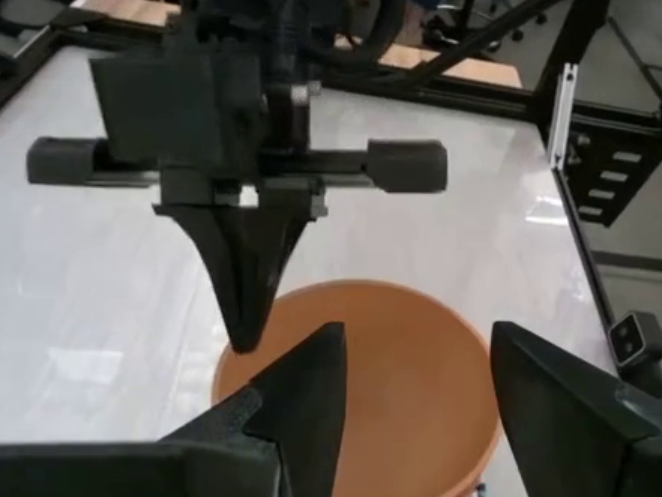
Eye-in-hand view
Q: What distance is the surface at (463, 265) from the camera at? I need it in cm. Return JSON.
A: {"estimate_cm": 55.4}
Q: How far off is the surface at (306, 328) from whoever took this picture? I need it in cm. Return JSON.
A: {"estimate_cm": 32.0}
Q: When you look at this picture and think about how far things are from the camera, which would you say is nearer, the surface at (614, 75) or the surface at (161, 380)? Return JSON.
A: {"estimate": "surface at (161, 380)"}
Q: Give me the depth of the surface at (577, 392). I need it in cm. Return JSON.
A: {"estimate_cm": 6.8}
